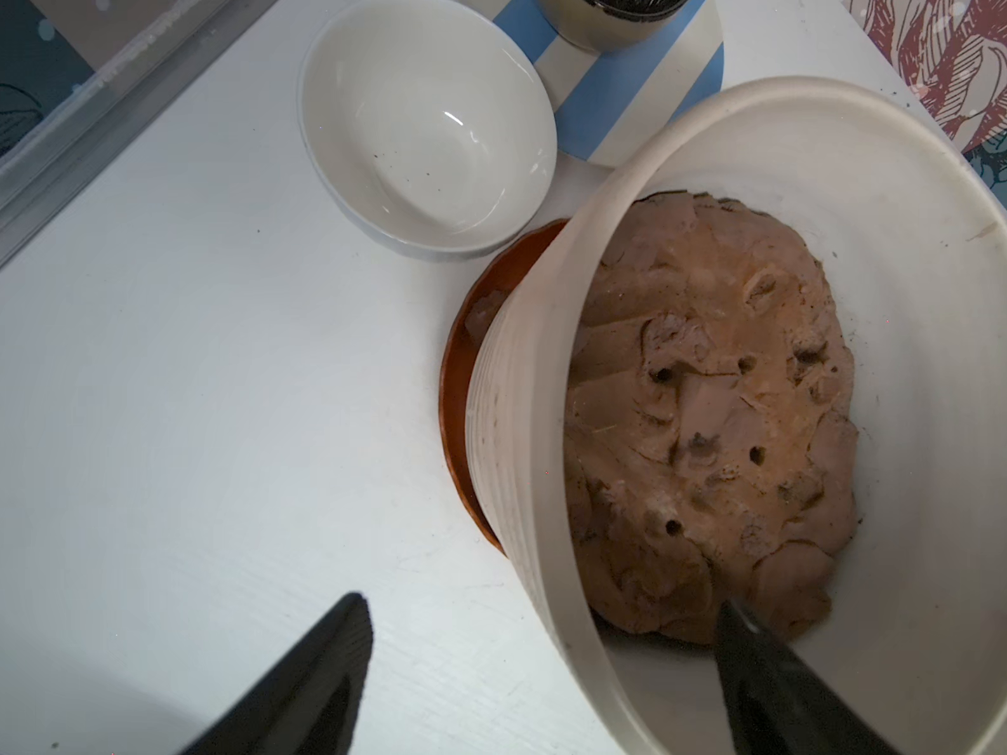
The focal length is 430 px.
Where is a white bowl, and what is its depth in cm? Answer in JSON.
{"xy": [424, 101], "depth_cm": 23.6}
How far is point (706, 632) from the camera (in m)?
0.171
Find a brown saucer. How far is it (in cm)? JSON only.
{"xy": [462, 350], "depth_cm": 24.7}
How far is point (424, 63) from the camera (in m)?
0.220
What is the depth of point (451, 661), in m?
0.249
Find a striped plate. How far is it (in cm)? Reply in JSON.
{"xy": [614, 93], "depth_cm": 30.1}
